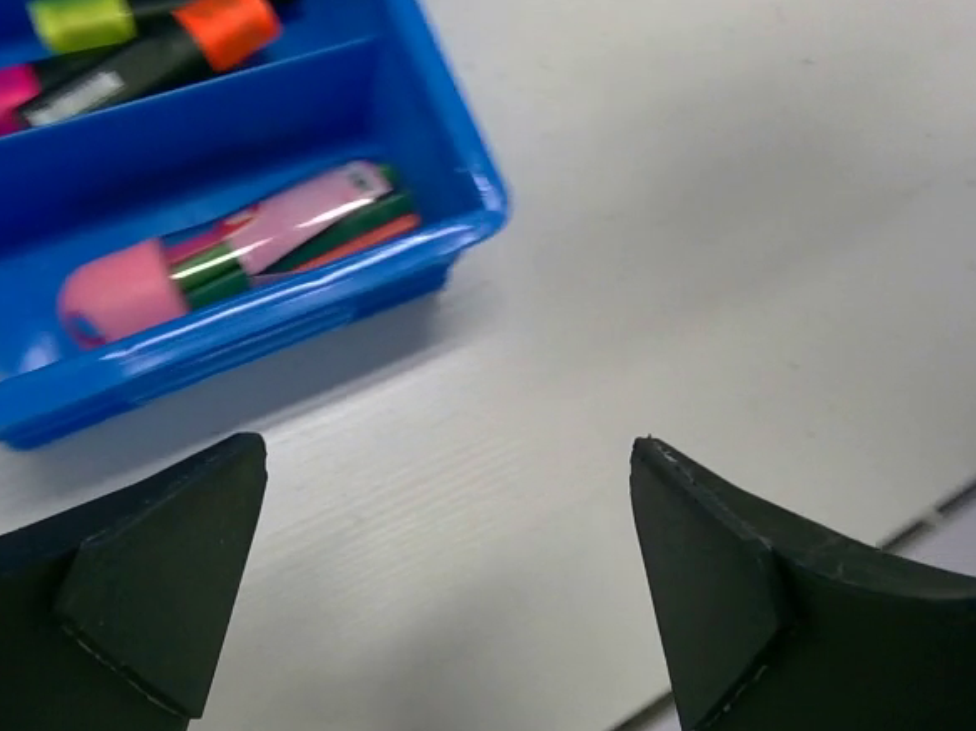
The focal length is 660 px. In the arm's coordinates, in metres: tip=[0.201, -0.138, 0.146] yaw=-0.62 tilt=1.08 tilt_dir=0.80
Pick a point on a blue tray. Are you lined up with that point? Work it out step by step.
Blue tray: at (355, 82)
Going straight down, the gripper lands at: (368, 472)
Gap right in the image ≈ -0.016 m
Gap up in the image ≈ 0.152 m
Image right, in the arm's axes = (cos(yaw), sin(yaw)) = (cos(-0.62), sin(-0.62)) = (0.814, -0.581)
Image up, in the arm's axes = (-sin(yaw), cos(yaw)) = (0.581, 0.814)
Move = gap right × image right + gap up × image up = -0.016 × (0.814, -0.581) + 0.152 × (0.581, 0.814) = (0.075, 0.133) m
Goal = tip + move = (0.201, -0.138) + (0.075, 0.133) = (0.276, -0.005) m
Length of the move = √(0.075² + 0.133²) = 0.153 m
Lined up (within 0.02 m)? 0.153 ≥ 0.02, so no
